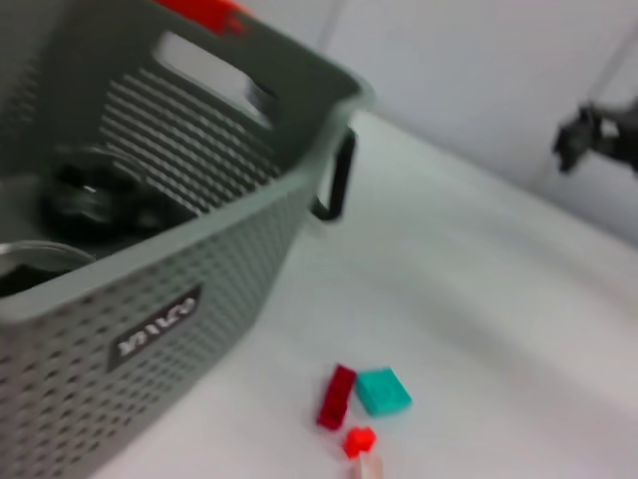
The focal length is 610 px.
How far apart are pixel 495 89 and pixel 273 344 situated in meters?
0.608

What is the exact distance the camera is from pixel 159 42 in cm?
44.6

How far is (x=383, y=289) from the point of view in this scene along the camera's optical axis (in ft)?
1.796

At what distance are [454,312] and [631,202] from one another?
0.489m

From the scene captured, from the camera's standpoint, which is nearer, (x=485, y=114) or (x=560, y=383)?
(x=560, y=383)

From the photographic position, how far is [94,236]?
0.454 meters

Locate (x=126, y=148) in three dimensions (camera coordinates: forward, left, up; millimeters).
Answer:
(479, 146, 75)

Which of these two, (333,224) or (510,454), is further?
(333,224)

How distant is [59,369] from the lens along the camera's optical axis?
0.742ft

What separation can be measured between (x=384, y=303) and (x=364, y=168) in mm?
269

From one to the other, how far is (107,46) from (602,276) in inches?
23.77

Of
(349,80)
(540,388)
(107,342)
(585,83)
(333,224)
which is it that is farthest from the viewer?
(585,83)

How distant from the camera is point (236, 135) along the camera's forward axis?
441 millimetres

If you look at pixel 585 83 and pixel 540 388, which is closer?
pixel 540 388

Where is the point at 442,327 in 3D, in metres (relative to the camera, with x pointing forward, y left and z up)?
(0.530, -0.113, -0.074)

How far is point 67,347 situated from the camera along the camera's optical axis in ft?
0.732

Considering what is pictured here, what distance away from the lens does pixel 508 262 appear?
2.233 ft

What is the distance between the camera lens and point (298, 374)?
424 mm

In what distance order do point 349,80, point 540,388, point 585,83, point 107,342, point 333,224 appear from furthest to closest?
1. point 585,83
2. point 333,224
3. point 540,388
4. point 349,80
5. point 107,342

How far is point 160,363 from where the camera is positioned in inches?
11.81

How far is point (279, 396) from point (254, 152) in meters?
0.172

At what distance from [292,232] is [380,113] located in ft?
2.000

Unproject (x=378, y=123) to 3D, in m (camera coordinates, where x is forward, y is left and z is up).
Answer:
(0.909, -0.099, 0.179)
